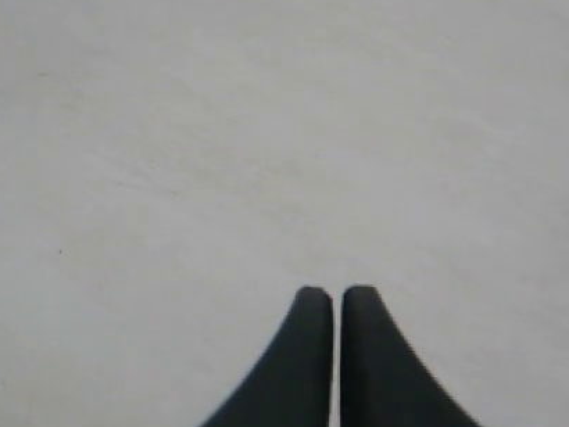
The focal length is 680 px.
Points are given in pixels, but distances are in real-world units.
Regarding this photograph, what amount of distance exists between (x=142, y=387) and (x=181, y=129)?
137 mm

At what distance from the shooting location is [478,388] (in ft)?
0.88

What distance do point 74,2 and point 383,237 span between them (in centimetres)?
25.0

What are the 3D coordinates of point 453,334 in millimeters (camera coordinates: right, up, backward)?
(70, -50, -283)

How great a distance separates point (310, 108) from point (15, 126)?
14.9 centimetres

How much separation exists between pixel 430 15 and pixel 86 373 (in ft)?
0.94

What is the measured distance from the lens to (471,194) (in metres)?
0.33

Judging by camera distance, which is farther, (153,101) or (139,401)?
(153,101)

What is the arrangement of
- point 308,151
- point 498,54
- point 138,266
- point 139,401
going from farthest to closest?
point 498,54 → point 308,151 → point 138,266 → point 139,401

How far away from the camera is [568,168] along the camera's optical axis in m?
0.34

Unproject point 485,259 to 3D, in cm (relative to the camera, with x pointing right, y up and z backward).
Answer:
(9.0, -2.1, -30.4)

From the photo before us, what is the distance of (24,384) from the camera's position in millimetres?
275

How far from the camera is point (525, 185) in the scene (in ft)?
1.08

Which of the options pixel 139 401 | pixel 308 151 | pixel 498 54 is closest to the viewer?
pixel 139 401

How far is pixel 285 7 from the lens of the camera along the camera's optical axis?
422 millimetres

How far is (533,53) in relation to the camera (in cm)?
39.4

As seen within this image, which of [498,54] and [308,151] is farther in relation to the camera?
[498,54]

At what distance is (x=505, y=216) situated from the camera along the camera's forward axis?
0.32 meters

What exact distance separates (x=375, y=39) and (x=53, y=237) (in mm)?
212

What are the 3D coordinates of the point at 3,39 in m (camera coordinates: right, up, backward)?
(-0.159, 0.100, -0.402)

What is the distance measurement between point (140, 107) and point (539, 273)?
0.22 metres

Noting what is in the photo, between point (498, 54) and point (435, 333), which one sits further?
point (498, 54)

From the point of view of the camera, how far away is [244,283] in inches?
11.81
